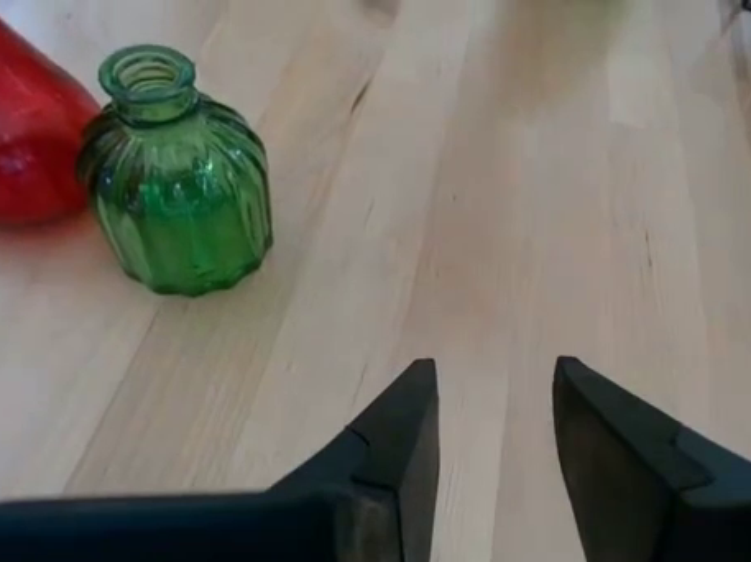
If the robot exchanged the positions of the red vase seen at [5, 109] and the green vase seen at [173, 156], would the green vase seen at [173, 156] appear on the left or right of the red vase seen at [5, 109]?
left

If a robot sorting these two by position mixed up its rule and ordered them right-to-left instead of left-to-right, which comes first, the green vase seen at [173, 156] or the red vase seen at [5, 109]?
the green vase

